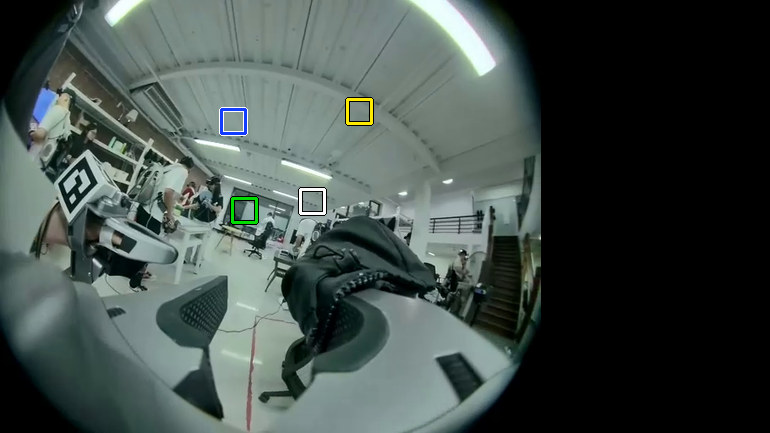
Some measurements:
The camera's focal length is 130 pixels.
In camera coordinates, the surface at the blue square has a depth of 7 ft.
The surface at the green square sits 16 ft from the camera.
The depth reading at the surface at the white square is 16 ft.
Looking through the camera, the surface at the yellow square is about 4 ft away.
